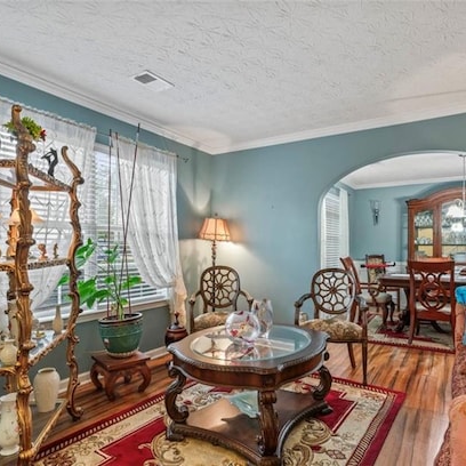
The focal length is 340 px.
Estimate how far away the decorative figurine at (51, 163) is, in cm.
246.5
